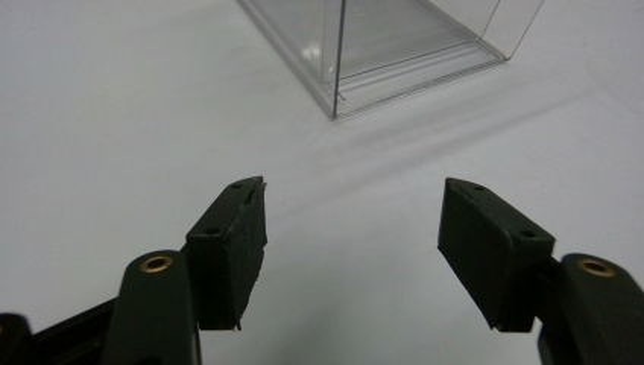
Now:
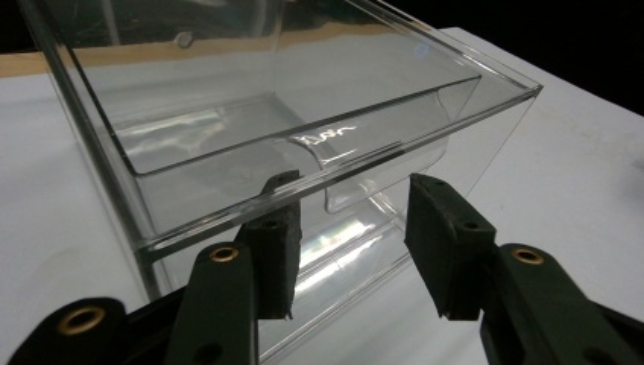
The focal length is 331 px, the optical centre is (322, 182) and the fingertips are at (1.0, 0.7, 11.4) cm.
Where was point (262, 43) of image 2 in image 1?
out of view
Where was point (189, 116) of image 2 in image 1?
out of view
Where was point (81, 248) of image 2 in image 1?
[251, 46]
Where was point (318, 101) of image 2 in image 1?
out of view
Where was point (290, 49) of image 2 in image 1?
out of view
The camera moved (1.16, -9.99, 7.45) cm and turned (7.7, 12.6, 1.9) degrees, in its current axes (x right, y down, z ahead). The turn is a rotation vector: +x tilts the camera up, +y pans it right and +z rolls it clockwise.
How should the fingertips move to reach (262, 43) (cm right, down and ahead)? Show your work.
Same point in image 1: out of view, so can't triangulate
Depth by eye ≈ 27.0 cm
Right of the camera = (x − centre x) × depth ÷ focal length = (262 − 322) × 27.0 ÷ 331 = -4.9 cm
Down from the camera = (y − centre y) × depth ÷ focal length = (43 − 182) × 27.0 ÷ 331 = -11.3 cm
Offset = (right, down, depth) − fingertips = (-4.9, -11.3, 27.0) − (1.0, 0.7, 11.4) = (-5.9, -12.0, 15.6) cm
Between the fingers? no
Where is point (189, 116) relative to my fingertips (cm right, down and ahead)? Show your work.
Same point in image 1: out of view, so can't triangulate
Depth by eye ≈ 25.8 cm
Right of the camera = (x − centre x) × depth ÷ focal length = (189 − 322) × 25.8 ÷ 331 = -10.4 cm
Down from the camera = (y − centre y) × depth ÷ focal length = (116 − 182) × 25.8 ÷ 331 = -5.1 cm
Offset = (right, down, depth) − fingertips = (-10.4, -5.1, 25.8) − (1.0, 0.7, 11.4) = (-11.4, -5.8, 14.4) cm
Between the fingers? no
